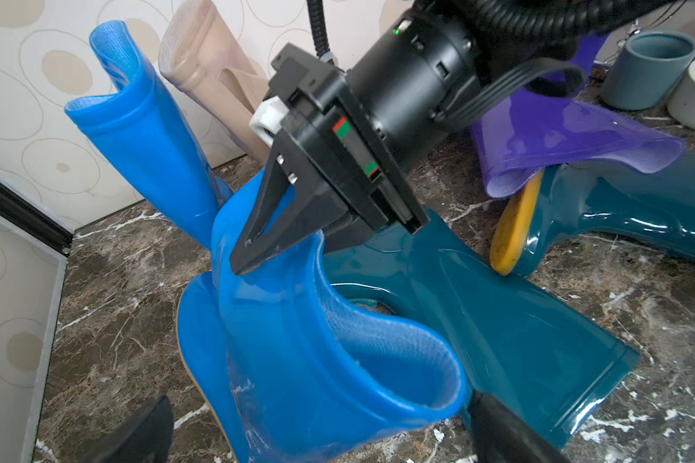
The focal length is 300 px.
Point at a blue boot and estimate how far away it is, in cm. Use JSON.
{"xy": [134, 123], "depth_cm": 20.8}
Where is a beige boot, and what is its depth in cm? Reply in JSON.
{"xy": [198, 46], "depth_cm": 30.8}
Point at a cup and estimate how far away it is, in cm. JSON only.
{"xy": [657, 55], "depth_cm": 43.0}
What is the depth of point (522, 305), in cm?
30.3
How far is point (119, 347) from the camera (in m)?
0.410
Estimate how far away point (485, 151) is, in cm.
33.8
